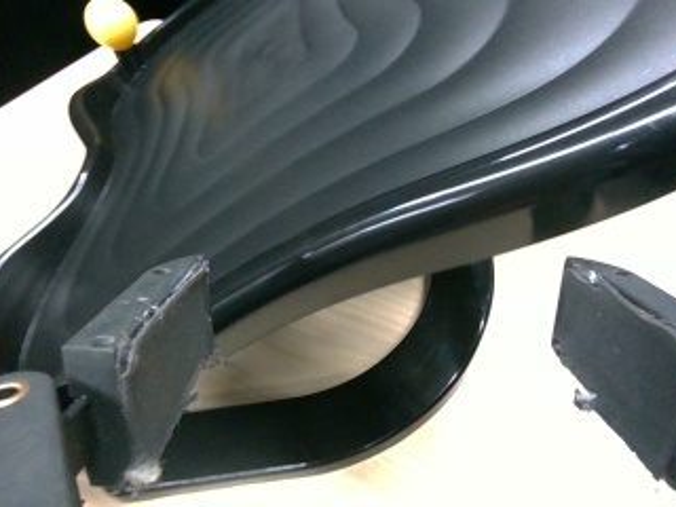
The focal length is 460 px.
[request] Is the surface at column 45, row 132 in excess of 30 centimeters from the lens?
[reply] yes
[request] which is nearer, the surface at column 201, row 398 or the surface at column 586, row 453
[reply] It's the surface at column 586, row 453.
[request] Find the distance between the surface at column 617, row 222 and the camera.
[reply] That's 31.7 centimeters.
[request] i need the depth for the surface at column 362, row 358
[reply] I'd say 27.3 centimeters.
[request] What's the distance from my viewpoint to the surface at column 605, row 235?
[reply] 31.1 centimeters, roughly.
